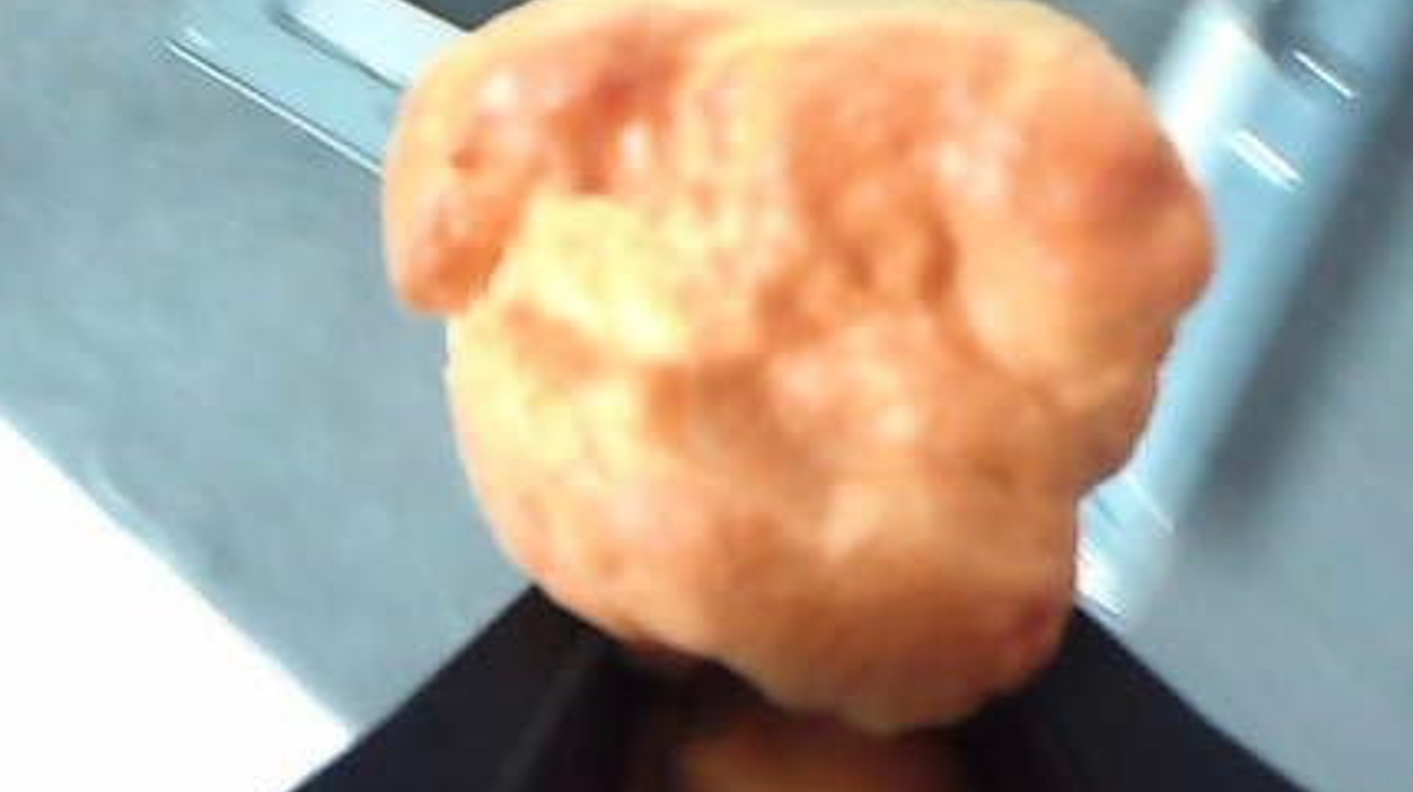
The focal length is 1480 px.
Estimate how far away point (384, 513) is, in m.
0.388
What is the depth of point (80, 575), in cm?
42.5
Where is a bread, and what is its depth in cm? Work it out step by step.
Location: (817, 262)
Edge pixels: (393, 143), (1130, 444)
Size in pixels = sqrt((1130 - 393)**2 + (444 - 143)**2) = 796 px
Actual size ~ 4.8 cm
Depth = focal length * actual size / size in pixels = 1480 * 4.8 / 796 = 8.9 cm
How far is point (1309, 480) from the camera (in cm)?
29.7
